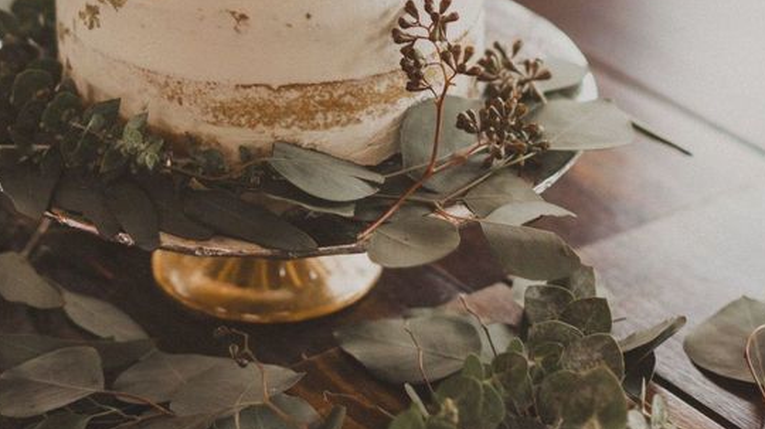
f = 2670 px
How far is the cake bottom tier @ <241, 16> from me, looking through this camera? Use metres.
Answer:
1.069 metres
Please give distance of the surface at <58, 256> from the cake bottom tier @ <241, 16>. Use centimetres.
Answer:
19.6 centimetres
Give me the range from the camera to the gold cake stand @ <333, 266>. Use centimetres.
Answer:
117.0 centimetres
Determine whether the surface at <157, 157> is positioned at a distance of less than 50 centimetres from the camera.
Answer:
no
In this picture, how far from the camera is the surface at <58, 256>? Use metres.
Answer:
1.200 metres
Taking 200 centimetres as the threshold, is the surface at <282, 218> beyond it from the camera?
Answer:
no
